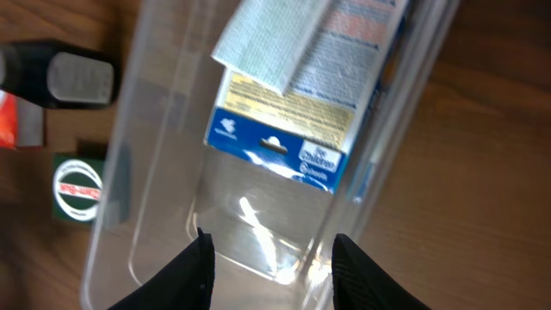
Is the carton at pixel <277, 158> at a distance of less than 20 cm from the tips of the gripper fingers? yes
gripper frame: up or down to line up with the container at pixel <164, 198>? down
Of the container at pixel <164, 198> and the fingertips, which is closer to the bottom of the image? the fingertips
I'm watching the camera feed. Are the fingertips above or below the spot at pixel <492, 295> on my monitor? above
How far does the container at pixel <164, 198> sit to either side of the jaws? left by 10.2 cm
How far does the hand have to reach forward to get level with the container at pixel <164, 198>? 14.6 cm
